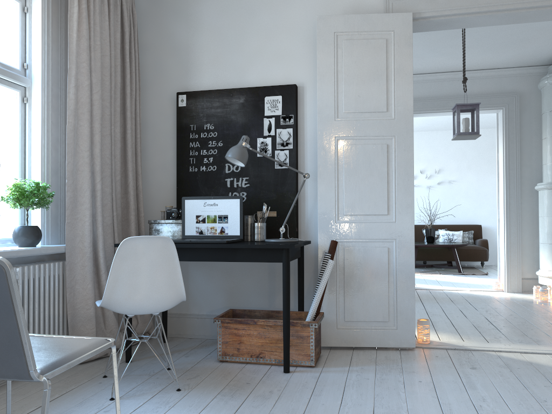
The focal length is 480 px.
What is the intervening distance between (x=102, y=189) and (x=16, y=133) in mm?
613

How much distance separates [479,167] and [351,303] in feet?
25.1

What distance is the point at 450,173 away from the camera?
32.7ft

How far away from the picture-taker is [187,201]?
11.0 feet

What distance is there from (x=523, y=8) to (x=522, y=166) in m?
3.23

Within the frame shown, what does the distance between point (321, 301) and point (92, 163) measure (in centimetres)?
176

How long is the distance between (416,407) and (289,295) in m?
0.92

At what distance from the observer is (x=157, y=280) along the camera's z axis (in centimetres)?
247

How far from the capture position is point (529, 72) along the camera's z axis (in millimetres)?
5960

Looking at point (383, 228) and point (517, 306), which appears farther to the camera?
point (517, 306)

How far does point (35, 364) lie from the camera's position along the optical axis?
4.91ft

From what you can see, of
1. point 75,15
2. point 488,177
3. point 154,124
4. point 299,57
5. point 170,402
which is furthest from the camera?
point 488,177

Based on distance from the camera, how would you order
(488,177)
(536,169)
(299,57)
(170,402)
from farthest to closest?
(488,177), (536,169), (299,57), (170,402)

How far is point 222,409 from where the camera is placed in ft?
7.43

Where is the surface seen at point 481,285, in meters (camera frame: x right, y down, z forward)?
(2.87, 0.97, 6.68)

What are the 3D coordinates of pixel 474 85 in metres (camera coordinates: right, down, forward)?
(2.55, -1.67, 6.16)

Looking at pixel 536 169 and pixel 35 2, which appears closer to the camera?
pixel 35 2

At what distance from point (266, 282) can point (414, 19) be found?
2.19 m

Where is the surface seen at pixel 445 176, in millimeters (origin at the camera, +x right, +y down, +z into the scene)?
(3546, -832, 9998)

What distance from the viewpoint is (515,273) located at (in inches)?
235

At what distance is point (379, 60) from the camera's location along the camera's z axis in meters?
3.34

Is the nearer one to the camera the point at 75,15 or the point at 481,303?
the point at 75,15

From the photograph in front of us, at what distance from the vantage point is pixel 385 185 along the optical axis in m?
3.32
